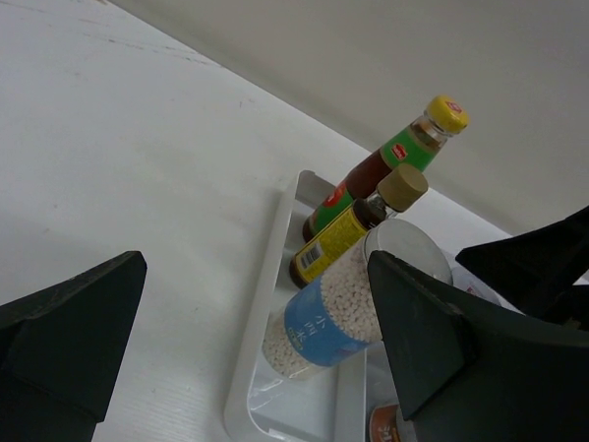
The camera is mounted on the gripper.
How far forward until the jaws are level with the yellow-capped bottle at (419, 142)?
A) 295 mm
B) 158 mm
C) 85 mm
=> B)
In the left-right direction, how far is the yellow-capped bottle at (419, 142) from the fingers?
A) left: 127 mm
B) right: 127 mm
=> B)
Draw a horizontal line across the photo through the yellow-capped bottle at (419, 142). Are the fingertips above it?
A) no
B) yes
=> A)
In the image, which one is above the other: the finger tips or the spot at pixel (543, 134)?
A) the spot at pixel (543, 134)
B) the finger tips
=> A)
